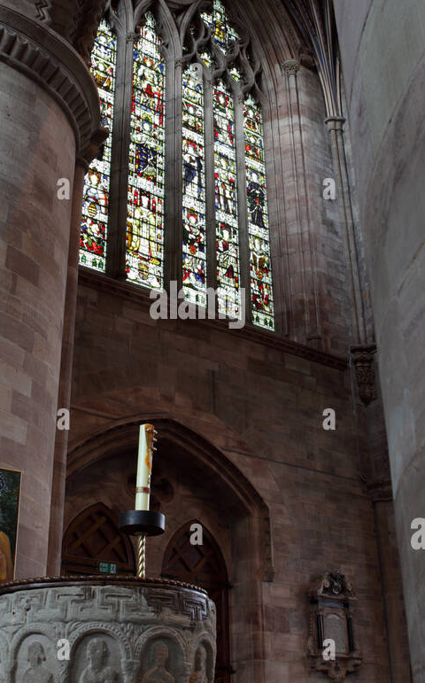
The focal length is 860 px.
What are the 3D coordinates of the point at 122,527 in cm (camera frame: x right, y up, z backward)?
(-31, -64, -296)

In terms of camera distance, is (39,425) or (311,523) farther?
(311,523)

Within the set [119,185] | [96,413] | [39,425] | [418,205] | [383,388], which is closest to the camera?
[418,205]

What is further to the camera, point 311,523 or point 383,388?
point 311,523

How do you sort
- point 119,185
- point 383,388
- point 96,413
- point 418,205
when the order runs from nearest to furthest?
point 418,205
point 383,388
point 96,413
point 119,185

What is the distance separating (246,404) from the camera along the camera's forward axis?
38.6ft

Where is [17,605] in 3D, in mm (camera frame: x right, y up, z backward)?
(-741, -1001, -3240)

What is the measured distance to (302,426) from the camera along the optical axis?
12417 mm

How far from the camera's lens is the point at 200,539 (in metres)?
10.6

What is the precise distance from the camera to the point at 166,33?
1380cm

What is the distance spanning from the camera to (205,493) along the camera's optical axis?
37.3 feet

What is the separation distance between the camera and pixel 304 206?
14.2m

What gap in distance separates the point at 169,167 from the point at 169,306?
97.2 inches

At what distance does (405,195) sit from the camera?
162 centimetres

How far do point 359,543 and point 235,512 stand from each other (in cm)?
214

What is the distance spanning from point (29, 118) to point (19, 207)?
2.89ft

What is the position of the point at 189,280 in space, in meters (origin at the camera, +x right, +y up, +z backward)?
(-0.34, 0.87, -12.24)

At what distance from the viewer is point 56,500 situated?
270 inches

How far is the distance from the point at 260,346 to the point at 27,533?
21.9 feet

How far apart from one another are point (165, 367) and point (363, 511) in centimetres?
395

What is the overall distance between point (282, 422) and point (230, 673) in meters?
3.42

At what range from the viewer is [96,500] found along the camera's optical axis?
1009 centimetres

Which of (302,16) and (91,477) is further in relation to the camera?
(302,16)
